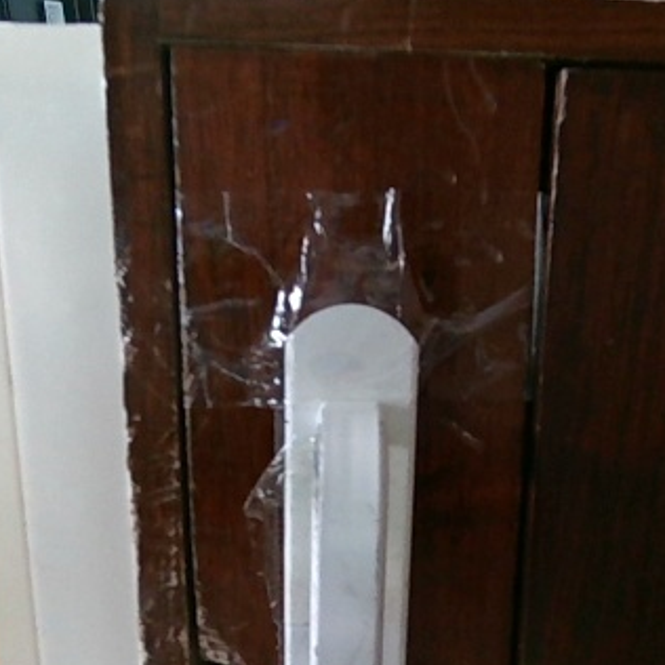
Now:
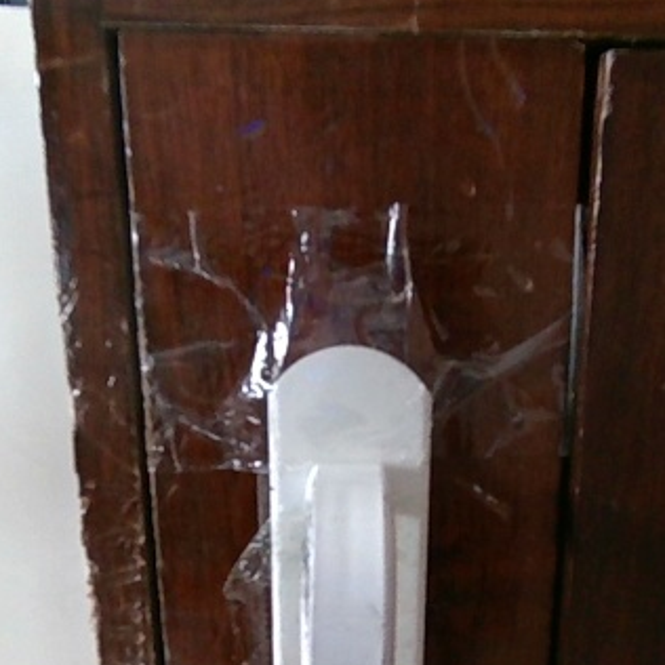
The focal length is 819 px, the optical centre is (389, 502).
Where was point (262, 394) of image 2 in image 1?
[280, 344]
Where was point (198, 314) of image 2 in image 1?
[229, 277]
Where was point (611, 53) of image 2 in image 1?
[565, 71]
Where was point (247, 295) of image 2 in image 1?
[269, 262]
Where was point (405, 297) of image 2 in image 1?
[398, 265]
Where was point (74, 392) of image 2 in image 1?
[125, 339]
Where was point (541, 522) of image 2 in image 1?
[509, 455]
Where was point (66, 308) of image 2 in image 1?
[121, 270]
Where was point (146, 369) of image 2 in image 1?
[185, 321]
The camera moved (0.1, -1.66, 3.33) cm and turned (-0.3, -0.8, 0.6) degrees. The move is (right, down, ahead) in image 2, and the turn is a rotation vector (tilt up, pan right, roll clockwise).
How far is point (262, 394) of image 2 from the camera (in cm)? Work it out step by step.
In image 1: (280, 344)
Lens distortion: small
Without the rotation = (280, 344) rotated by (0.3, 0.8, -0.6) degrees = (290, 341)
Disparity in y = 341 − 394 = -53 px
Pixels from centre = 341 − 502 = -161 px
Depth = (focal length × move down − pixels from centre × move ahead) / disparity = (819 × (-1.66) − (-161) × 3.33) / (-53) = (-1359.54 − (-536.13)) / (-53) = -823.41 / (-53) = 15.5 cm
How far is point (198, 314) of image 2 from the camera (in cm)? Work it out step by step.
In image 1: (229, 277)
Lens distortion: small
Without the rotation = (229, 277) rotated by (0.3, 0.8, -0.6) degrees = (238, 275)
Disparity in x = 238 − 198 = 40 px
Pixels from centre = 238 − 389 = -151 px
Depth = (focal length × move right − pixels from centre × move ahead) / disparity = (819 × 0.1 − (-151) × 3.33) / 40 = (81.9 − (-502.83)) / 40 = 584.73 / 40 = 14.6 cm
